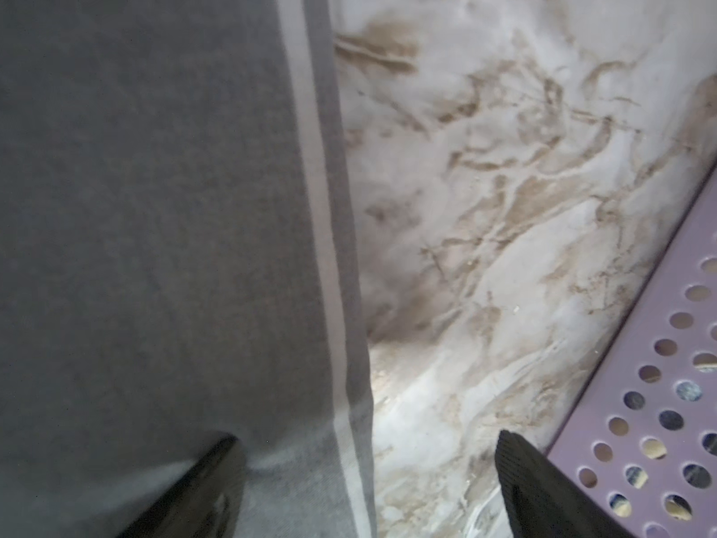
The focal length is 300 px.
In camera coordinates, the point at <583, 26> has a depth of 10.5 cm.
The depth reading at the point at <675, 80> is 12.8 cm.
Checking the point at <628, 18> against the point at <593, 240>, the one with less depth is the point at <628, 18>.
